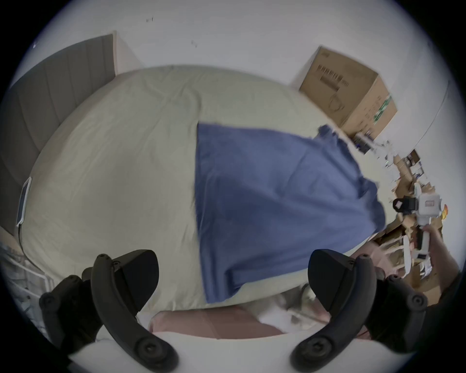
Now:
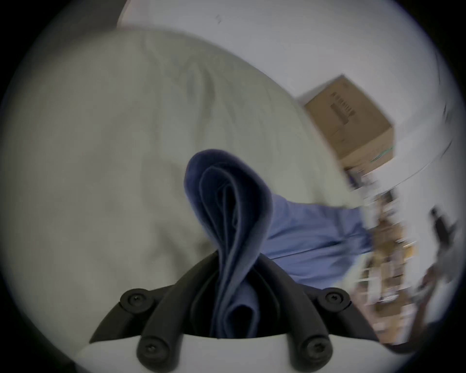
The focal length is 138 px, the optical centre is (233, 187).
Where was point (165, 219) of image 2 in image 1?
[178, 164]
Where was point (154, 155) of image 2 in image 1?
[171, 140]
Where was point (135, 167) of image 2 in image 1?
[162, 147]
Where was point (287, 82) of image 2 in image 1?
[275, 73]
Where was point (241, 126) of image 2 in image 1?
[222, 117]
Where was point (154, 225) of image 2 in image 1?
[173, 167]
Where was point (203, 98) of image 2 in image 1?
[195, 108]
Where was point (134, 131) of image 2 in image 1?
[159, 133]
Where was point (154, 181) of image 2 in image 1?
[172, 150]
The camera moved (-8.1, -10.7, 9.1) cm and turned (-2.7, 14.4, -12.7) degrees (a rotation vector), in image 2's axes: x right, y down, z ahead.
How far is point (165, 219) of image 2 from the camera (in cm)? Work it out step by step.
Match in image 1: (178, 164)
Lens distortion: too large to triangulate
Depth ≈ 11.2 cm
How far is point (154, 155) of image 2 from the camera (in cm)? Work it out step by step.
Match in image 1: (171, 140)
Lens distortion: too large to triangulate
Depth ≈ 12.6 cm
